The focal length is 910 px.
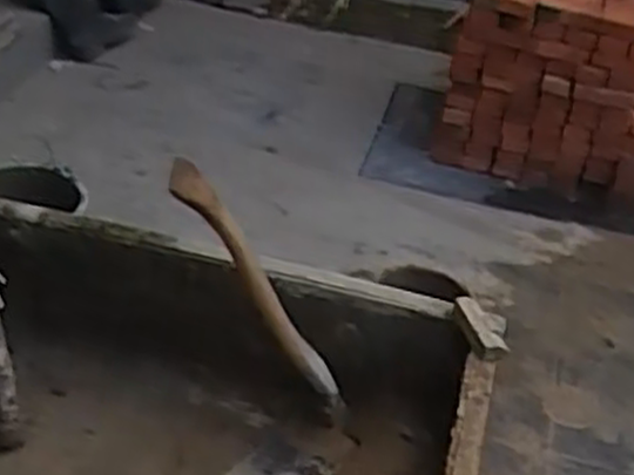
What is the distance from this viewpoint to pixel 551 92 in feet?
7.60

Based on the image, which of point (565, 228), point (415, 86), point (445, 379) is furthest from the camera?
point (415, 86)

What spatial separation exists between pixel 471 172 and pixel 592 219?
39.1 cm

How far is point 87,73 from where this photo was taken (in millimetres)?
2765

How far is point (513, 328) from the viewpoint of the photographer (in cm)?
209.8

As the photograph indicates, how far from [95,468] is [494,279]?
105.8cm

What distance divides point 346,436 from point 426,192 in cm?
89.5

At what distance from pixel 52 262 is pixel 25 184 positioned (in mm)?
281

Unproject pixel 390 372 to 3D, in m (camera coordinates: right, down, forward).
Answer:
(0.138, 0.253, 1.707)

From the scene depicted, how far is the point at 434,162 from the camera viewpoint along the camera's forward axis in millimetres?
2541

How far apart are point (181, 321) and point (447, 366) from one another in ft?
1.75

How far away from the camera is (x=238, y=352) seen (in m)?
1.75

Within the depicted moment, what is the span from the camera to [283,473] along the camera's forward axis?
5.560ft

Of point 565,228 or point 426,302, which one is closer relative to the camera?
point 426,302

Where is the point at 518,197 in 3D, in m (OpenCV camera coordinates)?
(0.557, -0.110, 2.515)

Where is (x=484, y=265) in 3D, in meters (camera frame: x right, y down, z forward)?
(0.422, 0.071, 2.294)

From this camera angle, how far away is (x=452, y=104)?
99.99 inches

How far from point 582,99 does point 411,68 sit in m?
0.66

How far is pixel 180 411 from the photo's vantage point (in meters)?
1.84

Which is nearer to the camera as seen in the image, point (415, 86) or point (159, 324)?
point (159, 324)

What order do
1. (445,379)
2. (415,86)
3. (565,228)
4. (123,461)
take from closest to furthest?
(445,379) → (123,461) → (565,228) → (415,86)

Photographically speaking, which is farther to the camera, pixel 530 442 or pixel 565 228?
pixel 565 228

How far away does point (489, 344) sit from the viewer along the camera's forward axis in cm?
159.1
